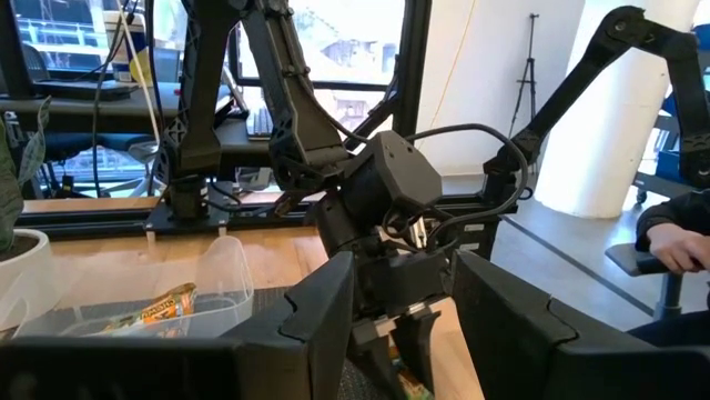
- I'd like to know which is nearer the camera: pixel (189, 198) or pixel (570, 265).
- Pixel (189, 198), I think.
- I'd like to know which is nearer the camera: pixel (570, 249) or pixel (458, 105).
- Pixel (570, 249), I think.
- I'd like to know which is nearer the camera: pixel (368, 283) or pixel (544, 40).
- Pixel (368, 283), I think.
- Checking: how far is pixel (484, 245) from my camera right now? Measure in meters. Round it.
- I'd say 0.8 m.
